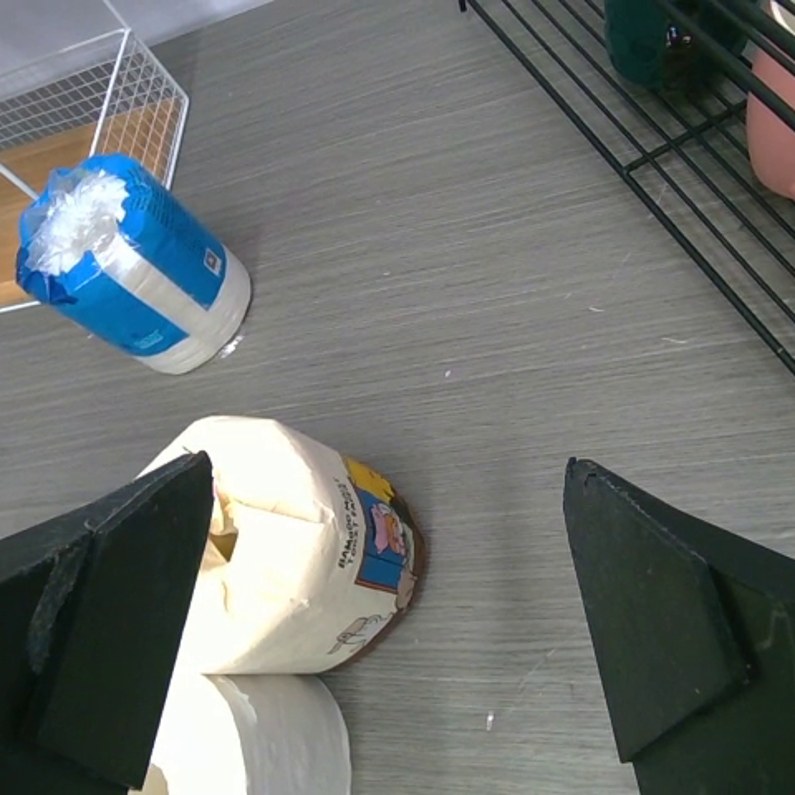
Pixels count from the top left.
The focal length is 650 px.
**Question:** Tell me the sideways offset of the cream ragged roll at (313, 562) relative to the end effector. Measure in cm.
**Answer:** Left 3.1 cm.

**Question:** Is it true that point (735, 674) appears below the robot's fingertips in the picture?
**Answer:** Yes.

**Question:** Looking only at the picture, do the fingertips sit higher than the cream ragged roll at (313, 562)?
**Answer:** Yes.

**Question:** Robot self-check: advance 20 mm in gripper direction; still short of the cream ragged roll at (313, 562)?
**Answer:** Yes.

